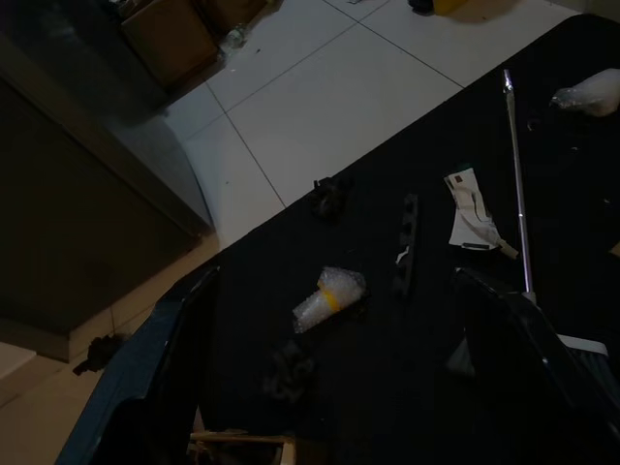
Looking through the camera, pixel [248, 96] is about 107.0 centimeters away.
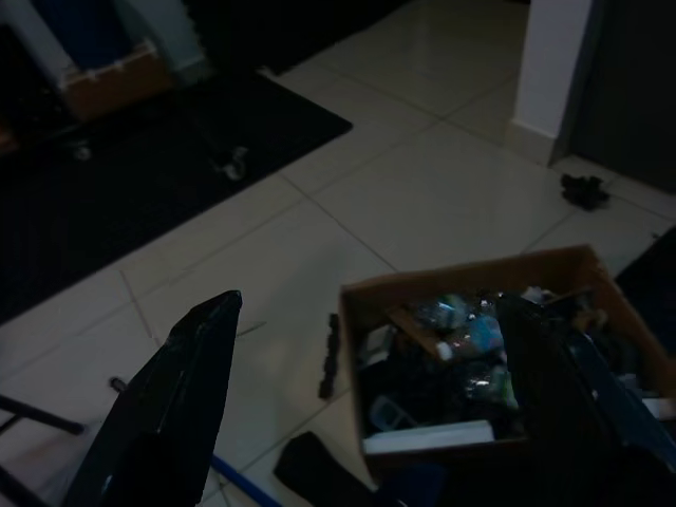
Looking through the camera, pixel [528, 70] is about 89.2 centimeters away.
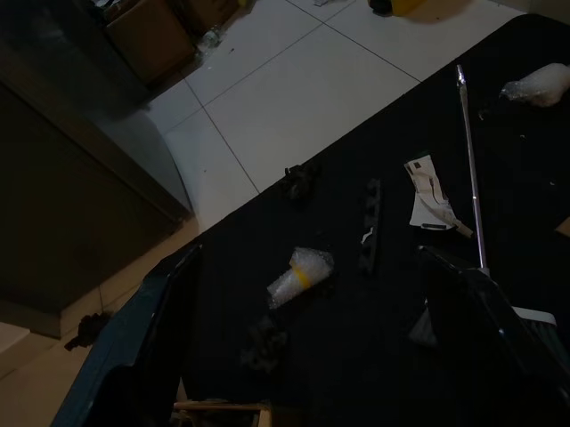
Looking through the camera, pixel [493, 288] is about 8.0 centimeters away.
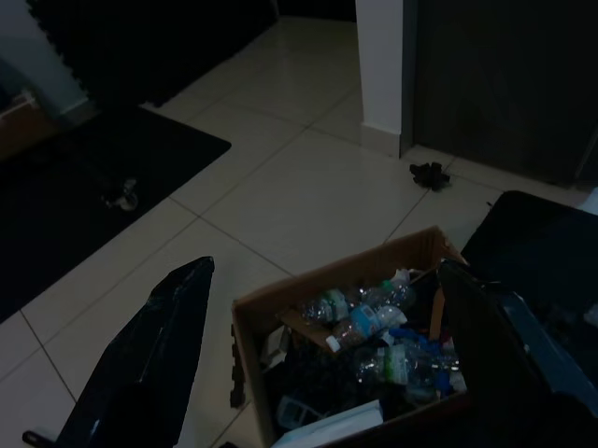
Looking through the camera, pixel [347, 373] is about 55.3 centimeters away.
